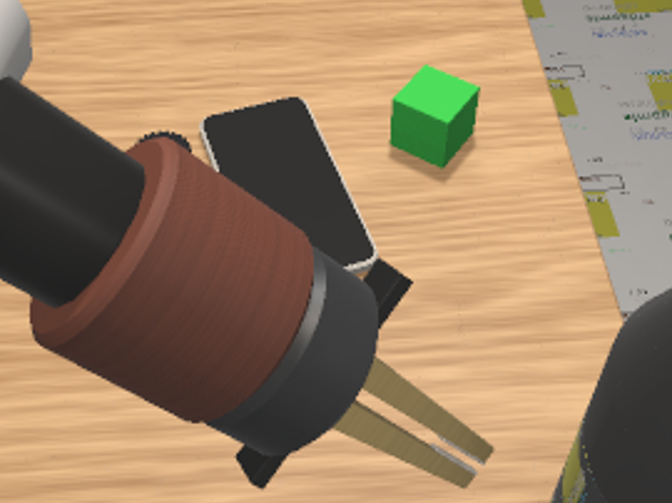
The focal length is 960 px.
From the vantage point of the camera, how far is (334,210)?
55.0 centimetres

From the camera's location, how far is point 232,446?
1.521ft

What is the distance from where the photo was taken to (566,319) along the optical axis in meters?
0.511

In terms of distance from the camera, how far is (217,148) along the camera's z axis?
583 millimetres

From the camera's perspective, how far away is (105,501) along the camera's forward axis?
0.446 m

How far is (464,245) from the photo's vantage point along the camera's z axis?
0.544 m

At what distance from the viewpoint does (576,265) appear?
53.4 centimetres

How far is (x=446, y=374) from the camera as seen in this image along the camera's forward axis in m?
0.489
